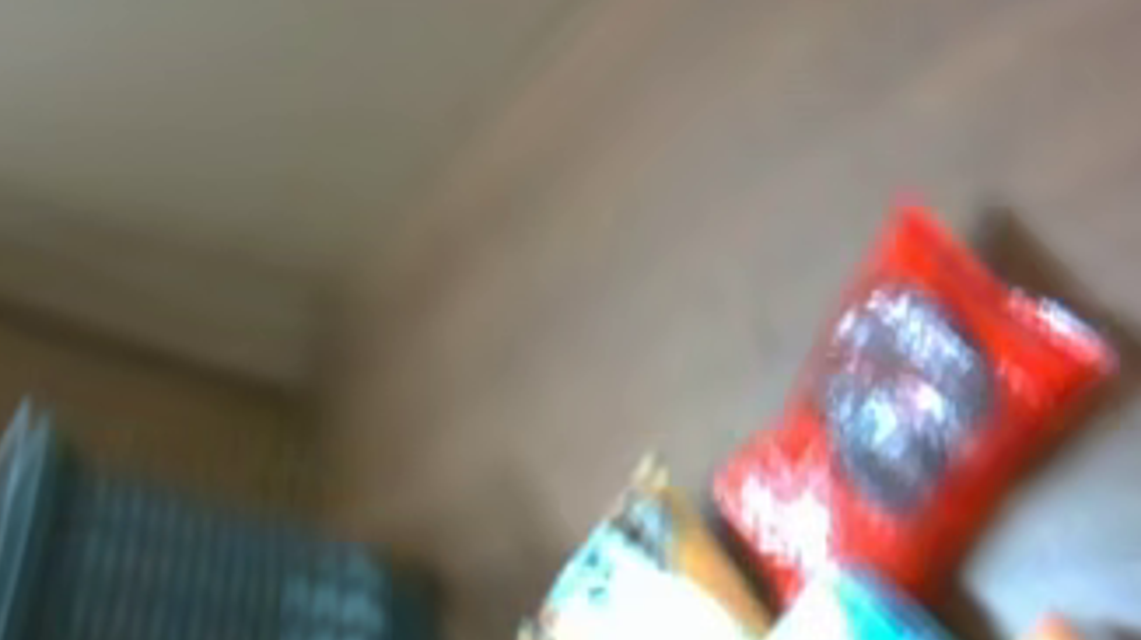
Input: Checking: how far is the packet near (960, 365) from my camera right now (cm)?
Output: It's about 38.8 centimetres away.
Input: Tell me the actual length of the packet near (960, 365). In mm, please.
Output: It's about 150 millimetres long.
